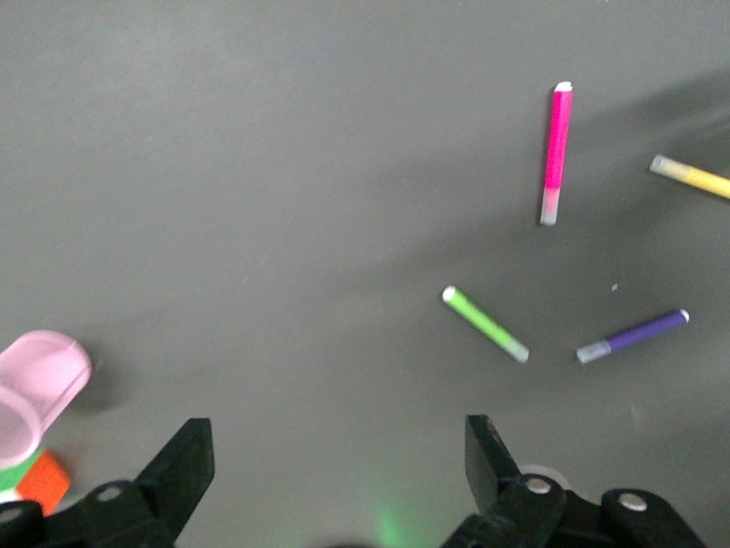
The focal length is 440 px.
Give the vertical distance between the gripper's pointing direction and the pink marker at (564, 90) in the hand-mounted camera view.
Should be 21.3 centimeters up.
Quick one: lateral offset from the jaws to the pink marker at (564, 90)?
Best guess: 19.0 centimeters to the right.
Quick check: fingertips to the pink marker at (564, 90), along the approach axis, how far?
The pink marker at (564, 90): 25.9 centimeters.
